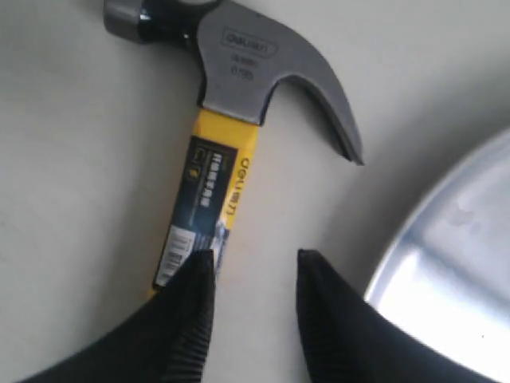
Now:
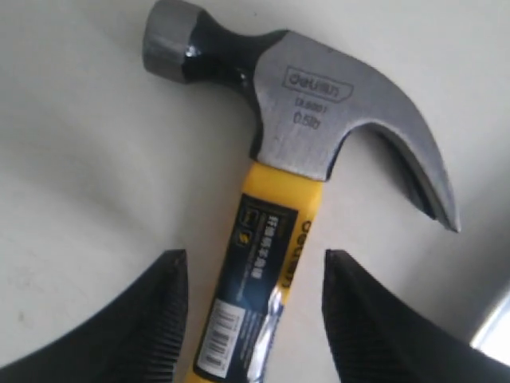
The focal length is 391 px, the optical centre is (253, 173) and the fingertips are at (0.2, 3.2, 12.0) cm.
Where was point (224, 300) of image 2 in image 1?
[178, 226]
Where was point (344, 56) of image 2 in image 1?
[270, 20]
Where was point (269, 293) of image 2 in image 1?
[216, 218]
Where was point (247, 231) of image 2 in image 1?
[196, 166]
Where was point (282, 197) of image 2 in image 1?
[224, 138]
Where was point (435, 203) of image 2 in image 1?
[347, 144]
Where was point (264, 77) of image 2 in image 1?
[205, 36]
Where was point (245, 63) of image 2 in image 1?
[189, 25]
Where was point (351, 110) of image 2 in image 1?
[277, 65]
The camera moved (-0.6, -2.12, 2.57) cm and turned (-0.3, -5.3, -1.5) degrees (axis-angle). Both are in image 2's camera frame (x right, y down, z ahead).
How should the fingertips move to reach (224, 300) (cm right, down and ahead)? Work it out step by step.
Same point in image 1: (178, 226)
Lens distortion: small
With the camera's turn undone = (178, 226) rotated by (0.3, 5.3, 1.5) degrees = (214, 222)
Parallax in y = 222 - 300 = -78 px
Pixels from centre = 222 - 173 = 49 px
Depth = (focal length · move down - pixels from centre · move ahead) / parallax = (391 · (-2.12) - 49 · 2.57) / (-78) = (-828.92 - 125.93) / (-78) = -954.85 / (-78) = 12.2 cm
Right of the camera = (x - centre x) · depth / focal length = (224 - 253) · 12.2 / 391 = -0.9 cm
Down from the camera = (y - centre y) · depth / focal length = (300 - 173) · 12.2 / 391 = 4.0 cm
Offset = (right, down, depth) - fingertips = (-0.9, 4.0, 12.2) - (0.2, 3.2, 12.0) = (-1.1, 0.8, 0.2) cm
Between the fingers? yes
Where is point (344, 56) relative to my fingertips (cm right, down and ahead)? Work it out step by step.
Same point in image 1: (270, 20)
Lens distortion: small
With the camera's turn undone = (270, 20) rotated by (0.3, 5.3, 1.5) degrees = (311, 17)
Parallax in y = 17 - 56 = -39 px
Pixels from centre = 17 - 173 = -156 px
Depth = (focal length · move down - pixels from centre · move ahead) / parallax = (391 · (-2.12) - (-156) · 2.57) / (-39) = (-828.92 - (-400.92)) / (-39) = -428 / (-39) = 11.0 cm
Right of the camera = (x - centre x) · depth / focal length = (344 - 253) · 11.0 / 391 = 2.6 cm
Down from the camera = (y - centre y) · depth / focal length = (56 - 173) · 11.0 / 391 = -3.3 cm
Offset = (right, down, depth) - fingertips = (2.6, -3.3, 11.0) - (0.2, 3.2, 12.0) = (2.4, -6.5, -1.0) cm
Between the fingers? no
